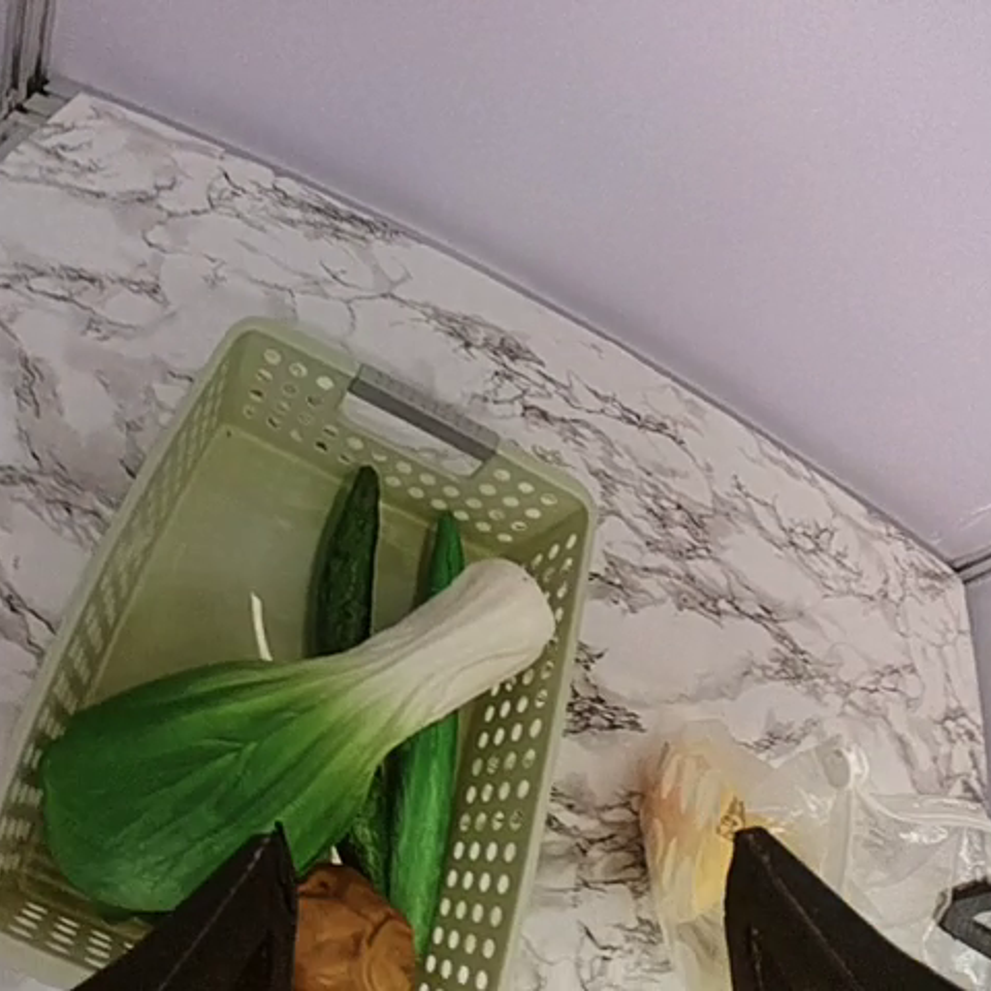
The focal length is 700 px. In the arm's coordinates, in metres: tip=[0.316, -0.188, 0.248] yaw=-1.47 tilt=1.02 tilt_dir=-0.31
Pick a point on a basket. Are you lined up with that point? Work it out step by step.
Basket: at (221, 517)
Spot straight below the gripper: (220, 833)
Gap right in the image ≈ -0.017 m
Gap up in the image ≈ 0.161 m
Image right, in the arm's axes = (cos(yaw), sin(yaw)) = (cos(-1.47), sin(-1.47)) = (0.101, -0.995)
Image up, in the arm's axes = (-sin(yaw), cos(yaw)) = (0.995, 0.101)
Move = gap right × image right + gap up × image up = -0.017 × (0.101, -0.995) + 0.161 × (0.995, 0.101) = (0.158, 0.033) m
Target = tip + move = (0.316, -0.188) + (0.158, 0.033) = (0.474, -0.155) m
Length of the move = √(0.158² + 0.033²) = 0.161 m
Lined up (within 0.02 m)? 0.161 ≥ 0.02, so no
